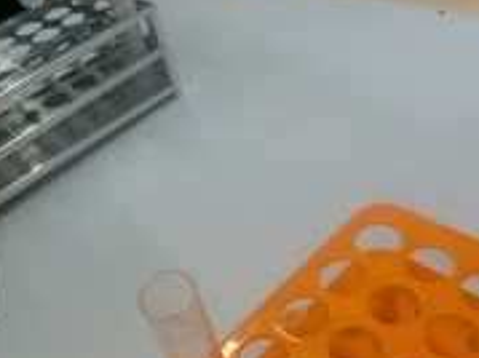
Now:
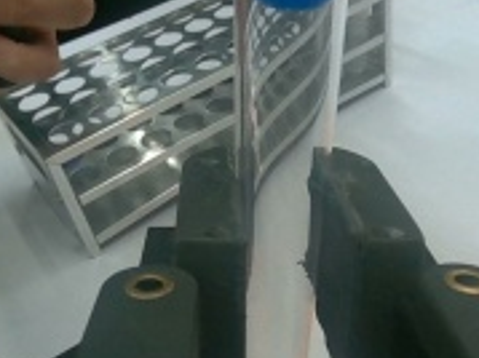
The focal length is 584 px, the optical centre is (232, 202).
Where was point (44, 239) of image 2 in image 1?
out of view
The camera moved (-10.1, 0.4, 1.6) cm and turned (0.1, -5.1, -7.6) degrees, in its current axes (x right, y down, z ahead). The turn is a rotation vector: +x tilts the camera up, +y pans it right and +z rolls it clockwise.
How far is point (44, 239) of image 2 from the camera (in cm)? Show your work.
Match in image 1: out of view, so can't triangulate
Depth by eye ≈ 35.9 cm
